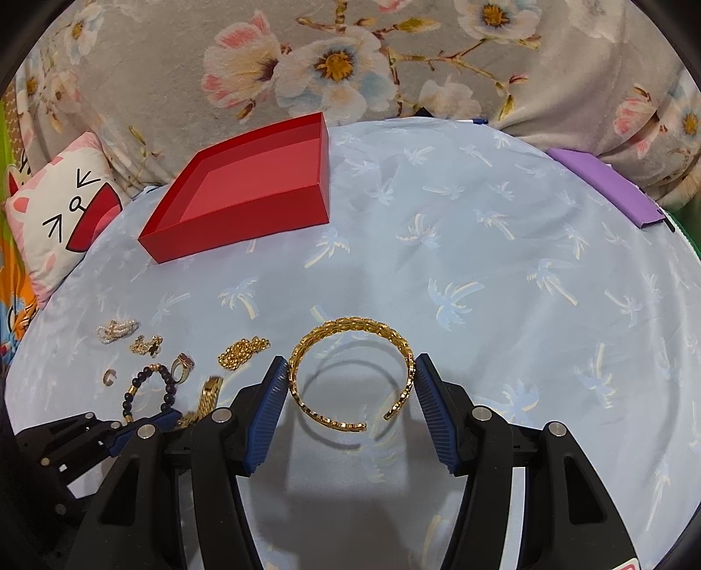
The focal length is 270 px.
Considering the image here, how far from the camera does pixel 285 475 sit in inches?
4.80

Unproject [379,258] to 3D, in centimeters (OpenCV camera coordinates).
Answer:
(2.3, -3.2, 22.9)

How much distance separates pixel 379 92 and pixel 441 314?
45.3 centimetres

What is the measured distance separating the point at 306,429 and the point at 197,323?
0.14 m

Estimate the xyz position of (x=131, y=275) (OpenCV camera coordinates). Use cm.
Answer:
(-31.1, -2.8, 28.8)

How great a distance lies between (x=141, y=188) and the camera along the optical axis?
0.53 meters

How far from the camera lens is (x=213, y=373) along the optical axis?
17.2 centimetres

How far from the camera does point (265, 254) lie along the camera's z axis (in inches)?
10.13

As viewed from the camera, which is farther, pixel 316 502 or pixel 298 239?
pixel 298 239

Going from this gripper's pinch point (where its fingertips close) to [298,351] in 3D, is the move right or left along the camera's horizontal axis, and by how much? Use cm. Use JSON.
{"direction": "left", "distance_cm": 2.8}

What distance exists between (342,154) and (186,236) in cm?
24.8

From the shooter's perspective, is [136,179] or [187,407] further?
[136,179]

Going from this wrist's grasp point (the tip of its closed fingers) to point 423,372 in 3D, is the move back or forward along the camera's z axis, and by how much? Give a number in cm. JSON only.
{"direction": "back", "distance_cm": 2.5}

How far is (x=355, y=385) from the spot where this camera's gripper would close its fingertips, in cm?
3.2

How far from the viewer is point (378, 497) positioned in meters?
0.11

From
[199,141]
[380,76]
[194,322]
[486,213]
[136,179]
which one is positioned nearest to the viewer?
[194,322]

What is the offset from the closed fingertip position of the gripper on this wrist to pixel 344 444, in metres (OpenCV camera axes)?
(-0.006, 0.045, 0.002)

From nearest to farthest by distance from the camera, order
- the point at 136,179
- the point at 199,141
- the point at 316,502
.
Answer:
the point at 316,502 → the point at 199,141 → the point at 136,179

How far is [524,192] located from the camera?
282mm

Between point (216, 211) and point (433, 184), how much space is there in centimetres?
25.1

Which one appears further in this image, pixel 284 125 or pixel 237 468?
pixel 284 125

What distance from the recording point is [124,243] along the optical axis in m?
0.37

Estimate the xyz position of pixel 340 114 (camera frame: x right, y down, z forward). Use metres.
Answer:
(-0.024, -0.354, 0.448)

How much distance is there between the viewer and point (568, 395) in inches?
4.77

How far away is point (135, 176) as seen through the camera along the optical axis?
1.623ft

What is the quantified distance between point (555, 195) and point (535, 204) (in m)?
0.06

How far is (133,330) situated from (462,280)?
31.7cm
